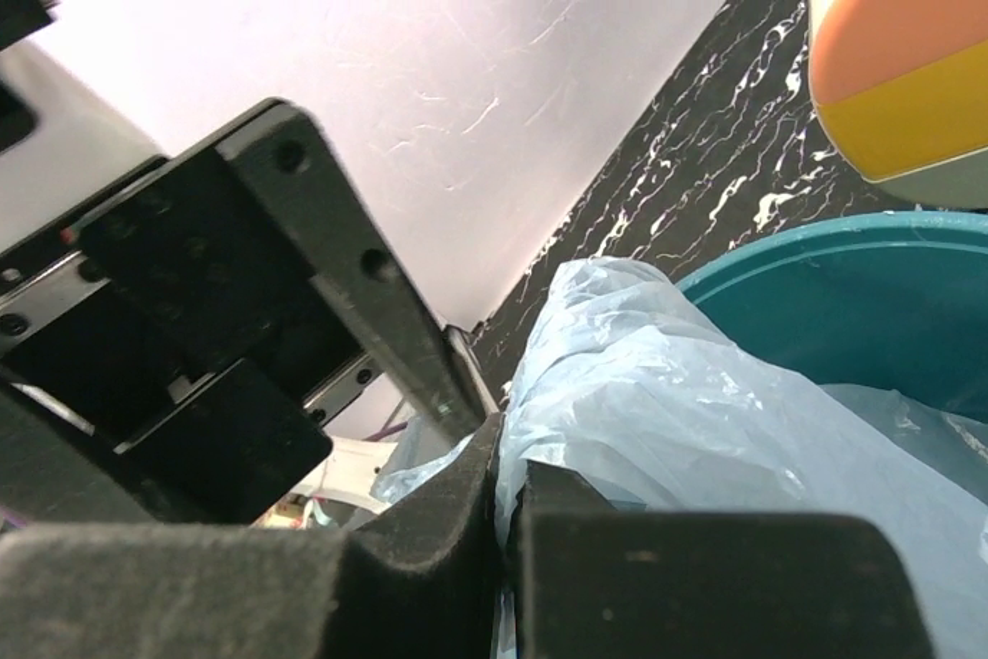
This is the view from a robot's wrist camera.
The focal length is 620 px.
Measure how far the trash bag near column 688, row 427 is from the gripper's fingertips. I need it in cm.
6 cm
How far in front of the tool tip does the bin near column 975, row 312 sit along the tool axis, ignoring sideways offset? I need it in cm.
6 cm
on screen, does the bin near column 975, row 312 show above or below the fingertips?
above
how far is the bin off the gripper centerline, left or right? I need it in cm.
16 cm right
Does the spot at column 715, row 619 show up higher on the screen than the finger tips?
no
